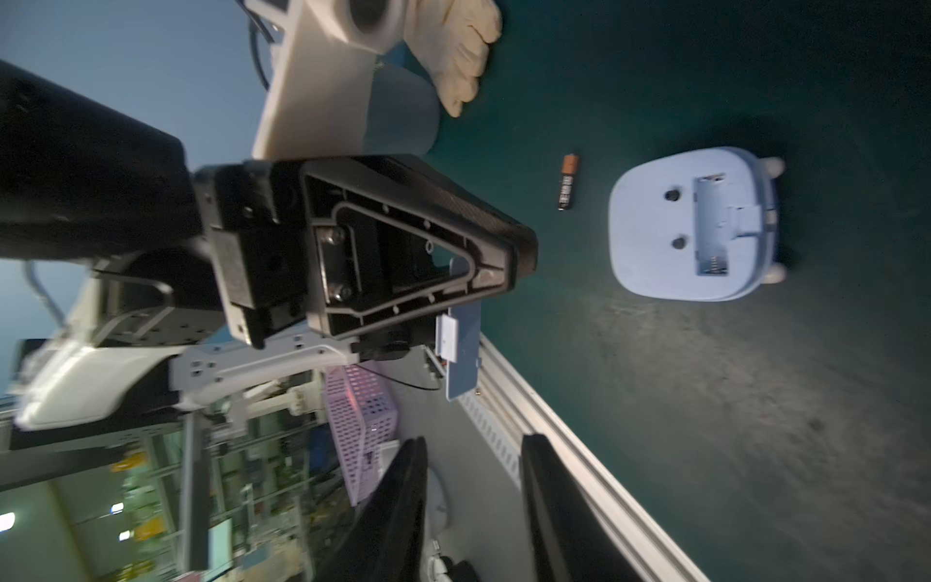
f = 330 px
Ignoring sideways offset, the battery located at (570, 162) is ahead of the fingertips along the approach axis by 271 millimeters.
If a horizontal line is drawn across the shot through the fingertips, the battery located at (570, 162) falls above it.
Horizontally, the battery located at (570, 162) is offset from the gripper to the right.
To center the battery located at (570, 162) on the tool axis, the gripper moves 95 millimeters to the right and 35 millimeters up.
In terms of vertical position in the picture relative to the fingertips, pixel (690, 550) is further down.
